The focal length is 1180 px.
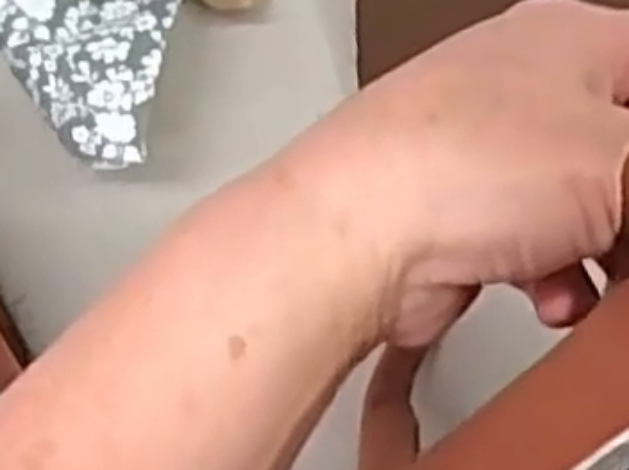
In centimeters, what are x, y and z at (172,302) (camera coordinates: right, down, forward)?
(-2.8, 1.3, 23.3)

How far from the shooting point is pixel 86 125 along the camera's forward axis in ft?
1.373

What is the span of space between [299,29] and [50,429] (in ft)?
0.889

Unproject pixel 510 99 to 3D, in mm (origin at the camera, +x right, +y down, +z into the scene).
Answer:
(40, -28, 248)

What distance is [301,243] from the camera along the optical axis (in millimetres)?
232

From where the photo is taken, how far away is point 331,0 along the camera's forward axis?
46.9cm

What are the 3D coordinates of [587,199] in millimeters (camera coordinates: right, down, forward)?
(55, -7, 245)

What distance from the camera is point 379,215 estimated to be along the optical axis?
23.7 cm

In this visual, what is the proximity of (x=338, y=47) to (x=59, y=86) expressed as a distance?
0.373 ft

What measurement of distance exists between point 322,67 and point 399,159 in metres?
0.233

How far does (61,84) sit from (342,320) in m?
0.212

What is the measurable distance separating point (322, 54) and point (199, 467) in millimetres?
263

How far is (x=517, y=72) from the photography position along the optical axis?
25.3cm

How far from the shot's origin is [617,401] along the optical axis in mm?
216

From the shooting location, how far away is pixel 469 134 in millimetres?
241

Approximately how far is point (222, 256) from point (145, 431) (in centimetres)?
3.6

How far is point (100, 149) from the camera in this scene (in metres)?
0.420

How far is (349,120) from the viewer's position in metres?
0.251
